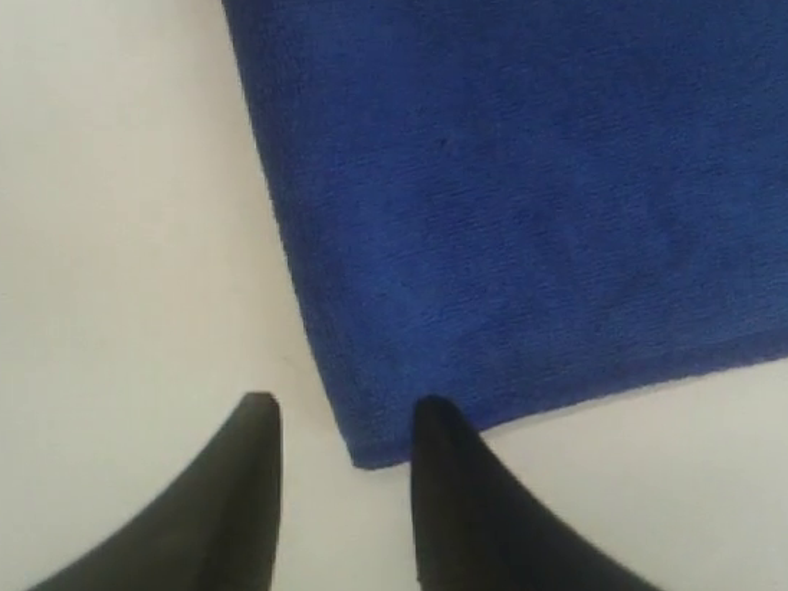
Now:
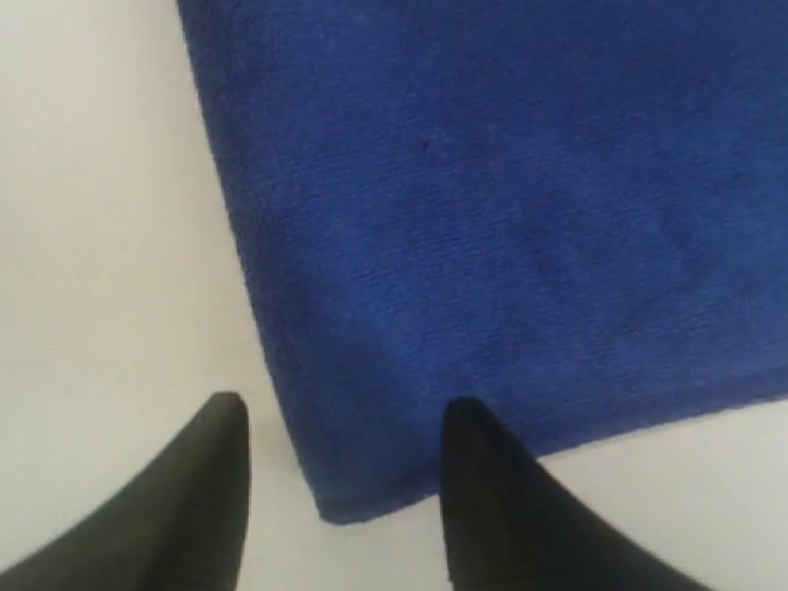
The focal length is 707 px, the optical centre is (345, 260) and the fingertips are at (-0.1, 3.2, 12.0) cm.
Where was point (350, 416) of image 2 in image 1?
[379, 377]
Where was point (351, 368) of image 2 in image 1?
[380, 335]
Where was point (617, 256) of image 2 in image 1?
[610, 238]
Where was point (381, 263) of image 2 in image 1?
[405, 245]
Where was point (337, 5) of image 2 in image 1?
[364, 23]
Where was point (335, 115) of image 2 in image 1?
[364, 118]
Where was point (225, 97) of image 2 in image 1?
[270, 105]
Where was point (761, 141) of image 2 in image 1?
[735, 136]
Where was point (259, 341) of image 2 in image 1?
[300, 313]
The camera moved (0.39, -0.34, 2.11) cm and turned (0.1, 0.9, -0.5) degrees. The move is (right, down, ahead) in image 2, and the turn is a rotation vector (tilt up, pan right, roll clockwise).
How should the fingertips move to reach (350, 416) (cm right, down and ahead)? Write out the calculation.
In image 1: (379, 377)
Lens distortion: small
Without the rotation = (379, 377) rotated by (-0.1, -0.9, 0.5) degrees = (367, 378)
Disparity in y = 378 - 416 = -38 px
Pixels from centre = 378 - 260 = 118 px
Depth = (focal length * move down - pixels from centre * move ahead) / disparity = (707 * (-0.34) - 118 * 2.11) / (-38) = (-240.38 - 248.98) / (-38) = -489.36 / (-38) = 12.9 cm
Right of the camera = (x - centre x) * depth / focal length = (350 - 345) * 12.9 / 707 = 0.1 cm
Down from the camera = (y - centre y) * depth / focal length = (416 - 260) * 12.9 / 707 = 2.8 cm
From the fingertips = (right, down, depth) - fingertips = (0.1, 2.8, 12.9) - (-0.1, 3.2, 12.0) = (0.2, -0.4, 0.9) cm
Between the fingers? maybe
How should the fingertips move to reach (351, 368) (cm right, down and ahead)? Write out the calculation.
In image 1: (380, 335)
Lens distortion: small
Without the rotation = (380, 335) rotated by (-0.1, -0.9, 0.5) degrees = (368, 336)
Disparity in y = 336 - 368 = -32 px
Pixels from centre = 336 - 260 = 76 px
Depth = (focal length * move down - pixels from centre * move ahead) / disparity = (707 * (-0.34) - 76 * 2.11) / (-32) = (-240.38 - 160.36) / (-32) = -400.74 / (-32) = 12.5 cm
Right of the camera = (x - centre x) * depth / focal length = (351 - 345) * 12.5 / 707 = 0.1 cm
Down from the camera = (y - centre y) * depth / focal length = (368 - 260) * 12.5 / 707 = 1.9 cm
From the fingertips = (right, down, depth) - fingertips = (0.1, 1.9, 12.5) - (-0.1, 3.2, 12.0) = (0.2, -1.3, 0.5) cm
Between the fingers? maybe
